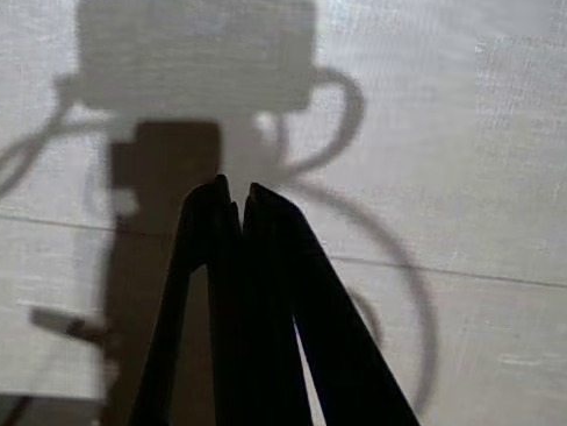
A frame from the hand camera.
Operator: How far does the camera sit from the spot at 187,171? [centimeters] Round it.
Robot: 43 centimeters or so.
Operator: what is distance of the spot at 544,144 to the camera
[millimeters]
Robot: Somewhere near 447 millimeters.
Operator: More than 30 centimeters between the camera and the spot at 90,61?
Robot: Yep
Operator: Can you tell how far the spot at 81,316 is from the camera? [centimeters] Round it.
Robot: The spot at 81,316 sits about 46 centimeters away.
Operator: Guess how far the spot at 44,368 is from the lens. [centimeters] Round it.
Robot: It's 47 centimeters away.
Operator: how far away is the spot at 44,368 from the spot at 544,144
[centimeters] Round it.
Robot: Just about 33 centimeters.
